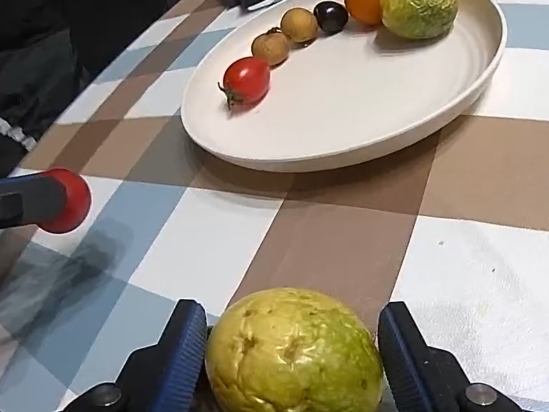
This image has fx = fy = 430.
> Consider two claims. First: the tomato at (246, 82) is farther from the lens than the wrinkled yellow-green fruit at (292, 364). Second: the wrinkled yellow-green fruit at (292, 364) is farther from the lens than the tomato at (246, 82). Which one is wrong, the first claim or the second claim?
The second claim
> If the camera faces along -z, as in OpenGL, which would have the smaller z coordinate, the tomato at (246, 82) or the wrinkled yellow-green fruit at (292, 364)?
The tomato
